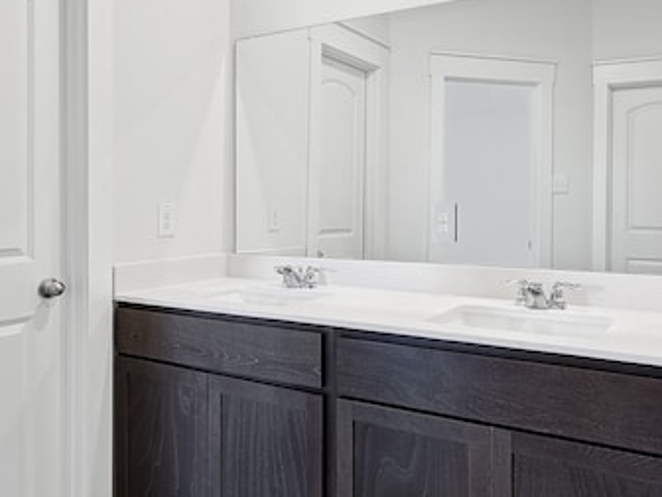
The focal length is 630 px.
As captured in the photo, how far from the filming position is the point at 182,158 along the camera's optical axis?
8.05 ft

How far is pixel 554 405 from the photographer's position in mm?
1369

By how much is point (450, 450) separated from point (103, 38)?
5.55 ft

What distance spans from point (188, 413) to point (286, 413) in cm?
40

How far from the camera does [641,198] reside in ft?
5.80

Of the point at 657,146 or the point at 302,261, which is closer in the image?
the point at 657,146

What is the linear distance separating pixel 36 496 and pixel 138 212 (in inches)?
37.9

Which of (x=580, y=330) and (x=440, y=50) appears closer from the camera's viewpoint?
(x=580, y=330)

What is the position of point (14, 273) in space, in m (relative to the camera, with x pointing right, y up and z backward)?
(-0.96, -0.07, -2.02)

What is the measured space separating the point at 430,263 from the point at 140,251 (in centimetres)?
104

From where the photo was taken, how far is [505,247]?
1997mm

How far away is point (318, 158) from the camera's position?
2.39 metres

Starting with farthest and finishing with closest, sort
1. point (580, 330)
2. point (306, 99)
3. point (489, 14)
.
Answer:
point (306, 99) > point (489, 14) > point (580, 330)

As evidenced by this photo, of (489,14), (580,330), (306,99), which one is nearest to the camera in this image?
(580,330)

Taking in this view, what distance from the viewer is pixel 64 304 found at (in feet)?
7.11

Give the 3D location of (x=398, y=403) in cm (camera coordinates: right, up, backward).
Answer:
(18, -39, -159)

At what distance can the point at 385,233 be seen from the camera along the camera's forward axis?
224 centimetres

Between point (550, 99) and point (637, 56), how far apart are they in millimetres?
278

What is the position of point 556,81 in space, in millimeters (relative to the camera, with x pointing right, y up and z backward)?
(712, 524, -1883)

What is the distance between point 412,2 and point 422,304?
1055mm

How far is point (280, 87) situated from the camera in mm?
2486

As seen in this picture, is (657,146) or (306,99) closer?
(657,146)

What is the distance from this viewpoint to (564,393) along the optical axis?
1356 millimetres
